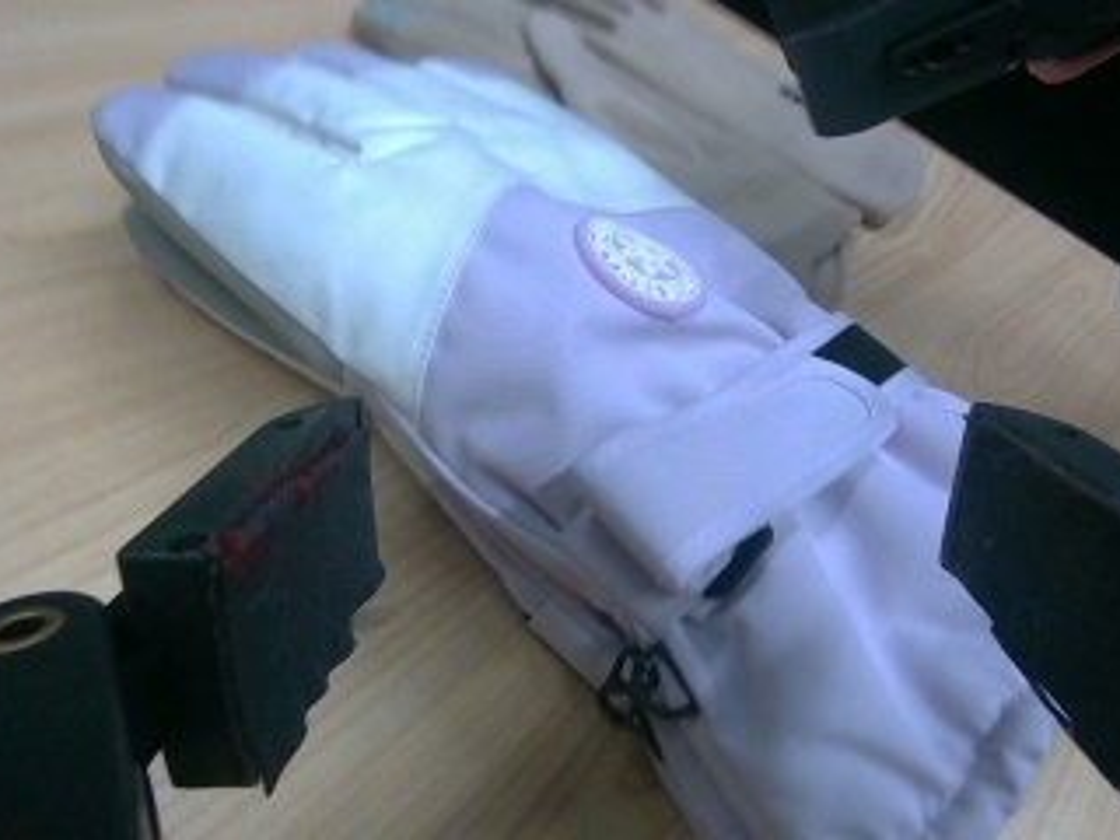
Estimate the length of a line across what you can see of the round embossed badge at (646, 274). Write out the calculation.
Real size ≈ 2.9 cm
Edges: (575, 231), (698, 305)
Size in the image = √((698 − 575)² + (305 − 231)²) = 144 px
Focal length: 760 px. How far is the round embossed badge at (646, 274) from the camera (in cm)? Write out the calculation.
Depth = focal length × real size ÷ size in the image = 760 × 2.9 ÷ 144 = 15.3 cm
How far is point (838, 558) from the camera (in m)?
0.139
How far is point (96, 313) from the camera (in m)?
0.207
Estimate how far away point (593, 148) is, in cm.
19.8
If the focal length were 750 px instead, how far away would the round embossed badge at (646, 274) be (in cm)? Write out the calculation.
Depth = focal length × real size ÷ size in the image = 750 × 2.9 ÷ 144 = 15.1 cm
